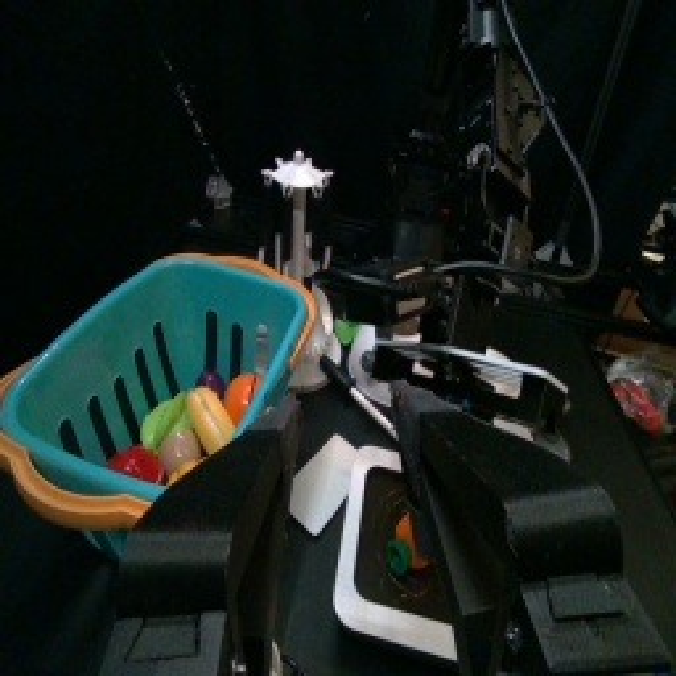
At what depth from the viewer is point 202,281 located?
45.0 cm

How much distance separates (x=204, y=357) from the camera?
1.531 feet

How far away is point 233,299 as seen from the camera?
0.448 metres

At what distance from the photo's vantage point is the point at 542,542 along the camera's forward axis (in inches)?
2.84

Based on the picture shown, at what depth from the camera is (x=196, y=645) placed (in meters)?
0.070

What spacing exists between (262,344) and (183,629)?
1.235 ft

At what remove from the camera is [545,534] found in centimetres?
7.2

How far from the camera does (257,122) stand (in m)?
0.870

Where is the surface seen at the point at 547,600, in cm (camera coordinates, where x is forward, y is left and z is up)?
(7.1, -3.6, -3.4)

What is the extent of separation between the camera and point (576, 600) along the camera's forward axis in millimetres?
71

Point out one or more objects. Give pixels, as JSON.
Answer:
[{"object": "basket", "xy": [109, 371]}]

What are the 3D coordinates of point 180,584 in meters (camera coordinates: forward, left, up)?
(0.070, 0.027, -0.031)
